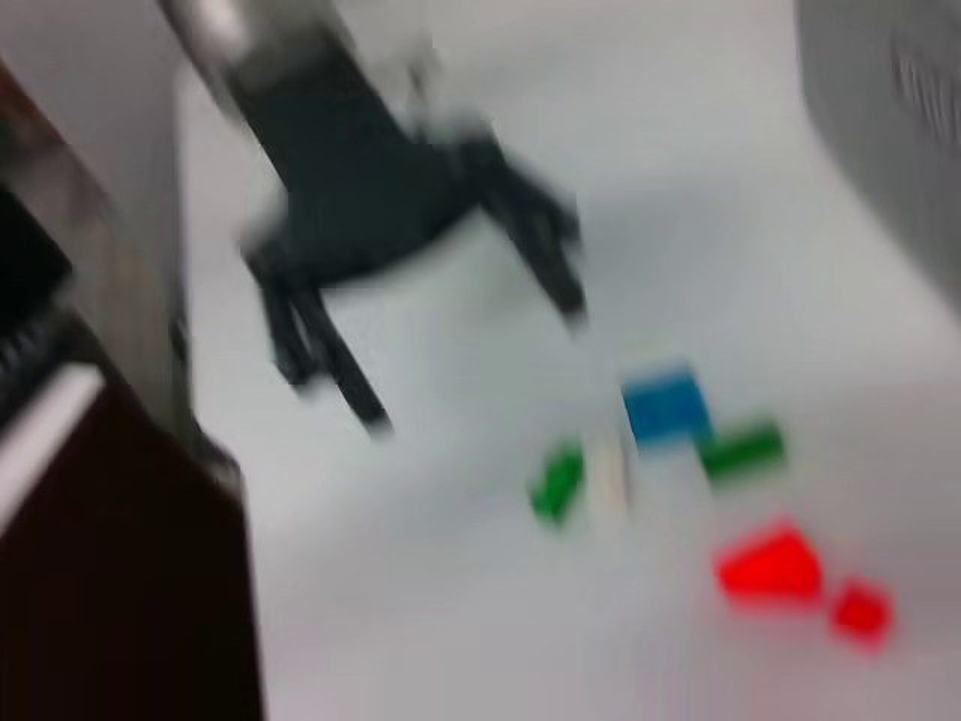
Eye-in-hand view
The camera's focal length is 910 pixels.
Q1. With y growing downward, would a filter keeping objects whose y is smaller than the y of the green block @ (729,454) keep the small red block @ (862,615)?
A1. no

Q2. If the green block @ (729,454) were shoved to the left across the picture, would it head toward the middle or the edge?
A2. the middle

